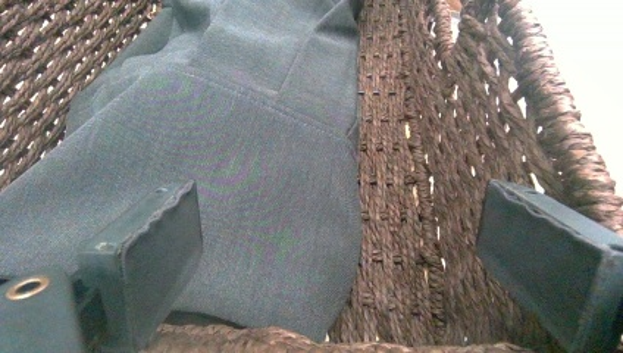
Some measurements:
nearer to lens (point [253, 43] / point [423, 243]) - point [423, 243]
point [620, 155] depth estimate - 8.5 inches
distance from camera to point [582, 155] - 4.1 inches
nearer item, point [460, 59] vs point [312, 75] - point [460, 59]
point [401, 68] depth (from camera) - 10.5 inches
